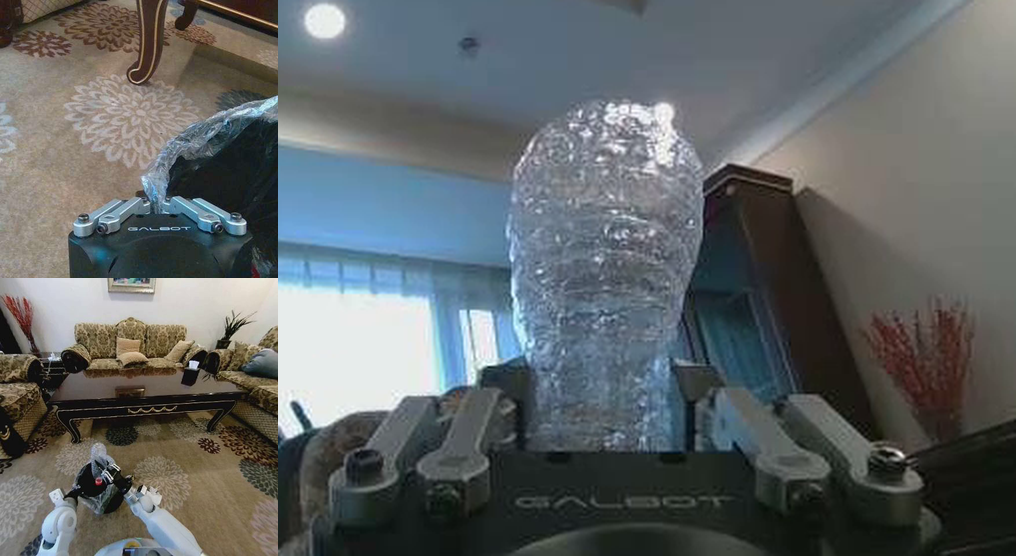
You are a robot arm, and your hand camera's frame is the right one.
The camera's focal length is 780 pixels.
The spot at 394,127 to the spot at 390,196, how far (meters)? Round it. -> Approximately 0.4 m.
The spot at 326,354 to the spot at 338,54, how far (meters)? Round it. -> Approximately 1.5 m.
The spot at 931,386 to the spot at 845,15, how far (meters)? Round it. -> Approximately 1.6 m.
Distance of the spot at 394,127 from camera < 6 m? -> Yep.
Range to the spot at 390,196 (meters)? Round it. -> Approximately 3.5 m.
